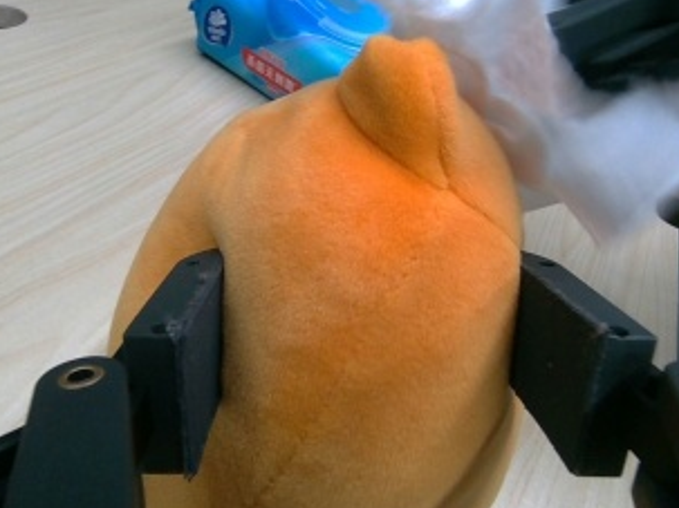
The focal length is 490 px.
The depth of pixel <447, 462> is 8.5 cm.
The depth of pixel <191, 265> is 8.9 cm.
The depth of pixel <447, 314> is 8.2 cm.
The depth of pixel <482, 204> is 8.6 cm.
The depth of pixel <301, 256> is 8.3 cm.
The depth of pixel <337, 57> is 30.2 cm.
